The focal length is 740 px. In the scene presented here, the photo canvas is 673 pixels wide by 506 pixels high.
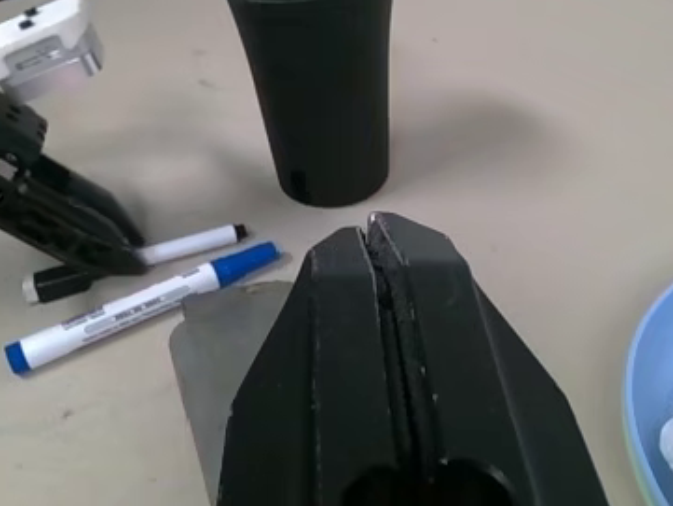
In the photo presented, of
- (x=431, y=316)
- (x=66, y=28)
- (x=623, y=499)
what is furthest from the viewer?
(x=66, y=28)

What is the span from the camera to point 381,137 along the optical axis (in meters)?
0.377

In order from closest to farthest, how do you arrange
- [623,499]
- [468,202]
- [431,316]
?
[431,316], [623,499], [468,202]

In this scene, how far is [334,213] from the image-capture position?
1.248 ft

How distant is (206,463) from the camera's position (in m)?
0.266

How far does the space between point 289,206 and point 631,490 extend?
0.701 feet

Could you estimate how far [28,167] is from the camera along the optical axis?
0.323 m

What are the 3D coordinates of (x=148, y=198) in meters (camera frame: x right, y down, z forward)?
(-0.105, -0.031, 0.409)

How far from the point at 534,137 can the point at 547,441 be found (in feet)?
1.201

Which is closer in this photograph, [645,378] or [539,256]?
[645,378]

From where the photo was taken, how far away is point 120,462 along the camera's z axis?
277 millimetres

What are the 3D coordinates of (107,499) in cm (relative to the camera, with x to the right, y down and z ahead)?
(-8.2, 8.8, 26.6)

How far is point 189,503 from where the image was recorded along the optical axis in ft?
0.857

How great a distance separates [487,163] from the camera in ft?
1.298

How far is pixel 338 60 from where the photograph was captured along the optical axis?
33.0 centimetres

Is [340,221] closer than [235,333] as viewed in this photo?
No

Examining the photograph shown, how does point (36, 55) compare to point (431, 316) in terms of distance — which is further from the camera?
point (36, 55)

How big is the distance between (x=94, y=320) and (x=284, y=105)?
13.2 centimetres

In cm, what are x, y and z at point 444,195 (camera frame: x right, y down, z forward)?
(5.6, -3.0, 37.9)

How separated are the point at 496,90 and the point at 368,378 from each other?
0.417m

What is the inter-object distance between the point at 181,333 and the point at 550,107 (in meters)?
0.264

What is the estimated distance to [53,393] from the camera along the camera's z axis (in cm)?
30.7

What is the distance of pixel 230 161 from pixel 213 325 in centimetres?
17.2
